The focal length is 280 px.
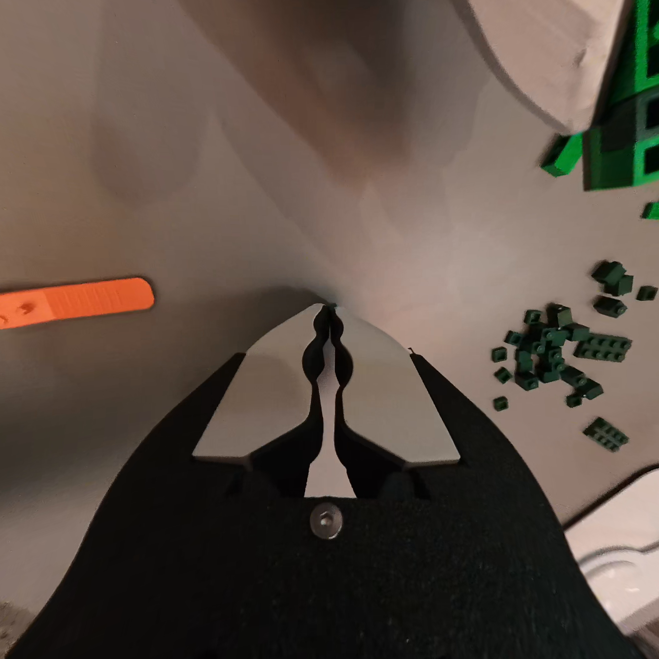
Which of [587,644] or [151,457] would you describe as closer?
[587,644]

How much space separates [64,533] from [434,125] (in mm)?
332

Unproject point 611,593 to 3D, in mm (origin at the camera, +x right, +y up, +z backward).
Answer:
(254, -238, -249)

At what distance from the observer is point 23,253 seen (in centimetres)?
13.1

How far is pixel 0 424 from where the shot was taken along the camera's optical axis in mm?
158

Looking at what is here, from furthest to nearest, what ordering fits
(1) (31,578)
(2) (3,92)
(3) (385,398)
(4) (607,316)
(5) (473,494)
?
(1) (31,578)
(4) (607,316)
(2) (3,92)
(3) (385,398)
(5) (473,494)

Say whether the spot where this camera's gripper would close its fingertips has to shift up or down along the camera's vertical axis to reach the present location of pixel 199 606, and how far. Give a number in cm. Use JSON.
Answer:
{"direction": "down", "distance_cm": 5.0}

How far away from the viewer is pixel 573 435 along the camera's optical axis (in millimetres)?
199

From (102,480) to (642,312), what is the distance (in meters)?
0.354

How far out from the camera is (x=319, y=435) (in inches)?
2.93

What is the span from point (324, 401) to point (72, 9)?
20.2 cm

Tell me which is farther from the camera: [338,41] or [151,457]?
[338,41]

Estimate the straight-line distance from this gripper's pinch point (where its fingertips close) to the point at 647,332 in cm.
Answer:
20.4

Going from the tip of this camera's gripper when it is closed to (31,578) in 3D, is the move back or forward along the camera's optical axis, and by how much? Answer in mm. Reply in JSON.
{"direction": "forward", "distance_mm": 55}

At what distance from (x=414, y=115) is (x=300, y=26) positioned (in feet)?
0.192

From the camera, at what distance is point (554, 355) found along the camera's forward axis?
6.39 inches

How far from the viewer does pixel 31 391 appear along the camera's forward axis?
6.04 inches

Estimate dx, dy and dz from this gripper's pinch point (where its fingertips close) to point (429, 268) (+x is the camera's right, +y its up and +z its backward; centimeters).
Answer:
(5.4, 2.3, -0.7)

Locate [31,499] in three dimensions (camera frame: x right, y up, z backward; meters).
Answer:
(-0.190, -0.109, -0.177)

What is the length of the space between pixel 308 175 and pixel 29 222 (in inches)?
5.13

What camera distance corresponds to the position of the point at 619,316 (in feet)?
0.556

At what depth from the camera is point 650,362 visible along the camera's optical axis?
0.183m

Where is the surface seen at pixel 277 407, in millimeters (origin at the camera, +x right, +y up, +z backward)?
(-14, -21, -75)

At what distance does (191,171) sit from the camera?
12.6cm

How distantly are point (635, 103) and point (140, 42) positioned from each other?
0.161 m

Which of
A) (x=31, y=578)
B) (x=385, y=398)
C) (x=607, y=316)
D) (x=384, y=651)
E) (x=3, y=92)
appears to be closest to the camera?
(x=384, y=651)

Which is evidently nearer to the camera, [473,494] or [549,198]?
[473,494]
